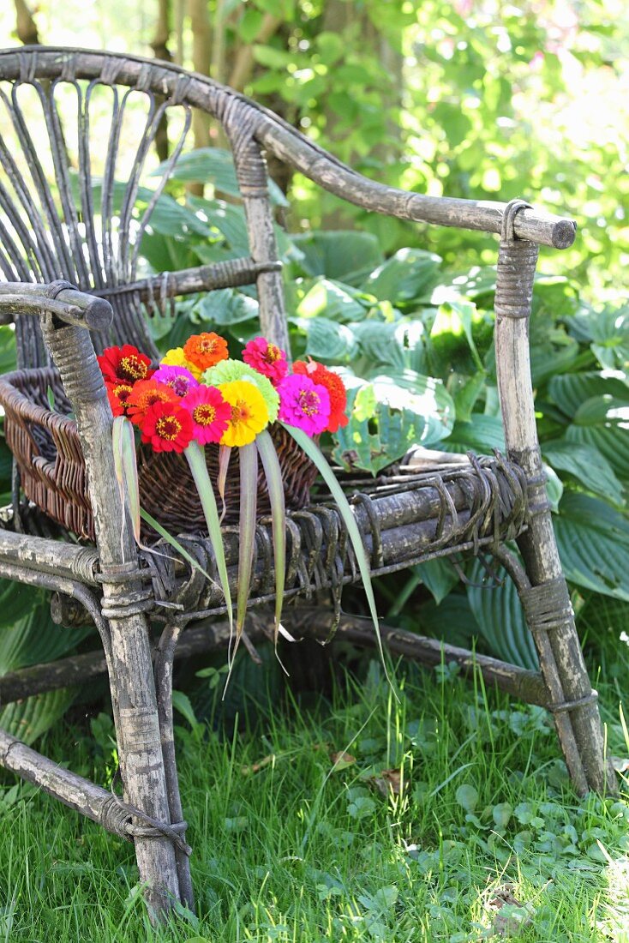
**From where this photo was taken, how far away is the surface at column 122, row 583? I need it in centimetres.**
Its depth is about 158.5 centimetres.

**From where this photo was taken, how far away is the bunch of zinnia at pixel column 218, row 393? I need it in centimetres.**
Its depth is about 167.5 centimetres.

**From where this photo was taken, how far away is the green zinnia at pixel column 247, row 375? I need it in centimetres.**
Its depth is about 173.9 centimetres.

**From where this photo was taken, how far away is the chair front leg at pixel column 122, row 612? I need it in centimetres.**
Its depth is about 159.1 centimetres.

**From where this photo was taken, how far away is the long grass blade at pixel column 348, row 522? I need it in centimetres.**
Its depth is about 165.3 centimetres.

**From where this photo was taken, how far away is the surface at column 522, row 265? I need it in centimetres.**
Its depth is about 184.9 centimetres.

